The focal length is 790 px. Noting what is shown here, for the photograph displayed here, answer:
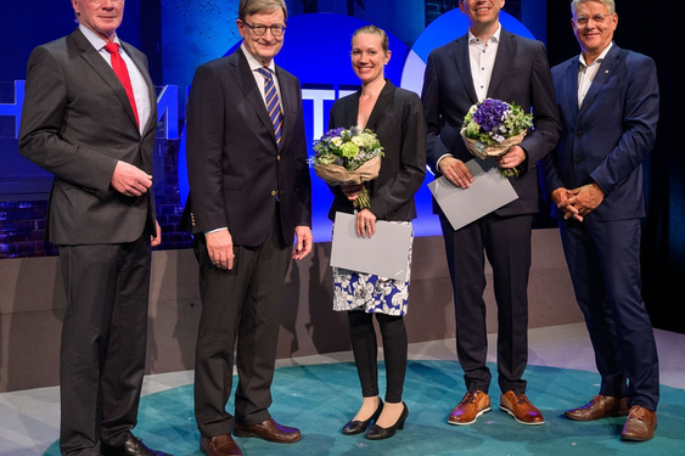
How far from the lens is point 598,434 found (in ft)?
11.7

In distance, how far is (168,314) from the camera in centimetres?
476

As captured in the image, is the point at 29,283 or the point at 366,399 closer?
the point at 366,399

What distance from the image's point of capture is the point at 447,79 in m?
3.72

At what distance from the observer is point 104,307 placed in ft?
9.49

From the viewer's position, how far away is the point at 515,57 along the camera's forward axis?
11.9 ft

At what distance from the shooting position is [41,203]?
18.1 feet

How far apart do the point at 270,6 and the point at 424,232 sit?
3407mm

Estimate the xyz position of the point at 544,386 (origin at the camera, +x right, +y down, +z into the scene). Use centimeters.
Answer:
(111, 87, 438)

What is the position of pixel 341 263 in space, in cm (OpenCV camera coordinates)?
(-1, 15, 341)

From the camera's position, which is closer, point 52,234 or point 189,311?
point 52,234

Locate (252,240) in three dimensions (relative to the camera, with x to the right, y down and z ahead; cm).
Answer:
(-37, 5, 321)

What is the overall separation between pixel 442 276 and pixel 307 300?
3.36ft

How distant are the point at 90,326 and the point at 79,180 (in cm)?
53

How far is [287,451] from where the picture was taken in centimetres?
335

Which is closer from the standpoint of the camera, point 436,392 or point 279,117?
point 279,117

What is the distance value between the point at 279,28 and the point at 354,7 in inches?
140

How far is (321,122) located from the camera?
19.1 feet

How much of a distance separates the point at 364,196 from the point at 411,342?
2300mm

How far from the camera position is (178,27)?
19.3 ft

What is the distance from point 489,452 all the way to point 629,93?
170 centimetres

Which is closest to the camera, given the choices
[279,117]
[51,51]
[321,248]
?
[51,51]

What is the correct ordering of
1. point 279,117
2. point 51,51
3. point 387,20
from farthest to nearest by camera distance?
point 387,20 → point 279,117 → point 51,51
